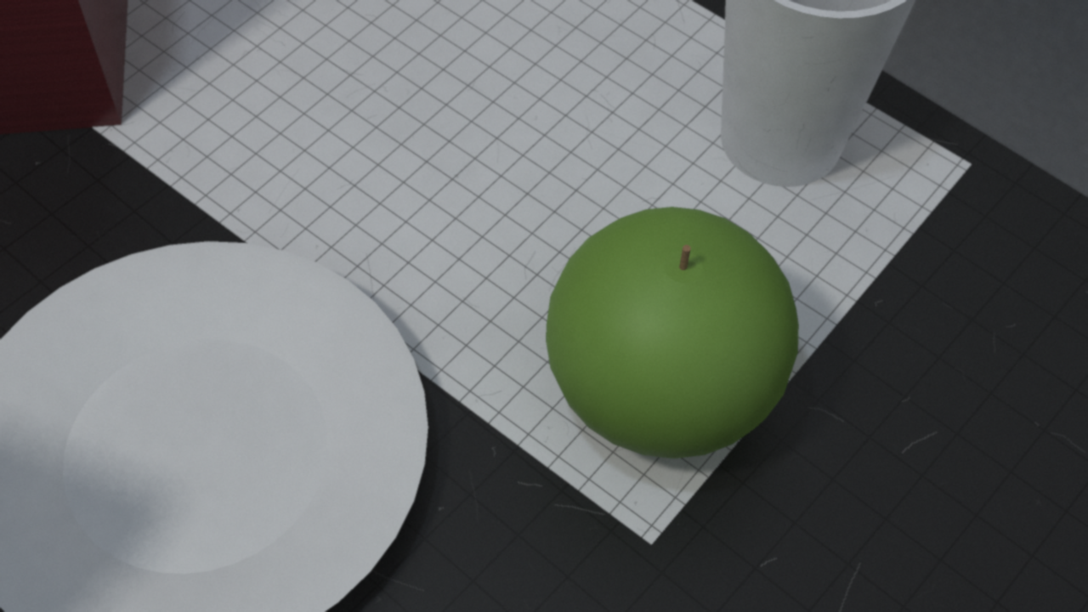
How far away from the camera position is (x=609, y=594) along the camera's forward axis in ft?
1.551

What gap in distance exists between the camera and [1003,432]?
509 mm

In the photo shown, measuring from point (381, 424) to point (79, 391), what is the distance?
0.352 feet

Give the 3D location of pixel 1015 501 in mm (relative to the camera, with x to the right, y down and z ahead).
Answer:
(161, 67, 494)

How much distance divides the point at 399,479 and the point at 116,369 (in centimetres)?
11.3

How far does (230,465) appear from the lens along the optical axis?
49.0 cm

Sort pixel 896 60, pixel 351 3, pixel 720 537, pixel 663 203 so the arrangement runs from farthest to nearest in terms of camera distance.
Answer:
pixel 896 60 > pixel 351 3 > pixel 663 203 > pixel 720 537

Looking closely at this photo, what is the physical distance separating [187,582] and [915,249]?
0.292 meters

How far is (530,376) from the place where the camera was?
516 mm

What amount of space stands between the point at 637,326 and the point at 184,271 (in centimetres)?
17.8

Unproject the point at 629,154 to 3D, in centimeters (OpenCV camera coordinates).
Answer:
(3.4, -6.0, 57.2)

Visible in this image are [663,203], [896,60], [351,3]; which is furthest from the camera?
[896,60]

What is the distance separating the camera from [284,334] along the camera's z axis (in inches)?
20.24

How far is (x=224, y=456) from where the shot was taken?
1.613ft

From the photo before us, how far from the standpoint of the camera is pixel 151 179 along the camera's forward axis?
0.561m

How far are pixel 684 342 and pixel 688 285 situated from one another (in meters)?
0.018

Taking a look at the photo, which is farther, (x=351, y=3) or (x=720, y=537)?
(x=351, y=3)

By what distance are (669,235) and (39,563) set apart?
8.92 inches

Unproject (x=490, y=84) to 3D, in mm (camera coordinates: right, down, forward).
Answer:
(-22, -90, 590)

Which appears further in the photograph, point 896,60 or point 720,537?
point 896,60

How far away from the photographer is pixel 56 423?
49.4 cm

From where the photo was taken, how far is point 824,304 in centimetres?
53.5
